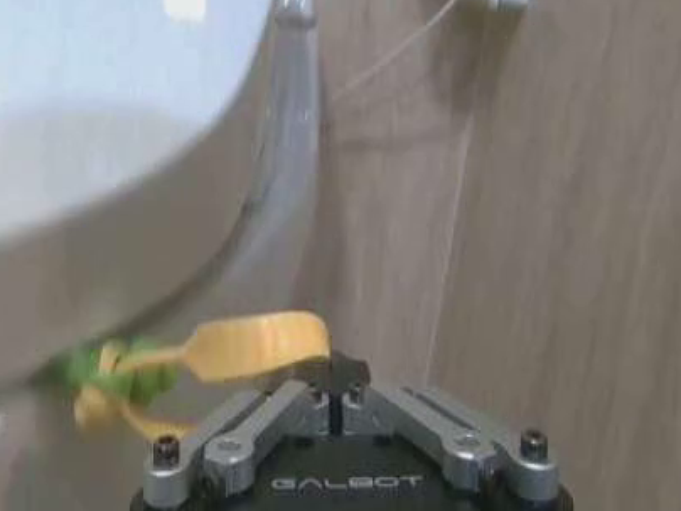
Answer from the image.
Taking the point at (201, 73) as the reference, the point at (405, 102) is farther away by 48.0 centimeters.
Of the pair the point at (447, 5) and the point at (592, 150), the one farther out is the point at (447, 5).
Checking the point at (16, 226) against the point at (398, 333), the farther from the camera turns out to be the point at (398, 333).
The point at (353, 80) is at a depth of 79.1 centimeters.
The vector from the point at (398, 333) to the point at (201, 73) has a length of 59.1 centimeters.
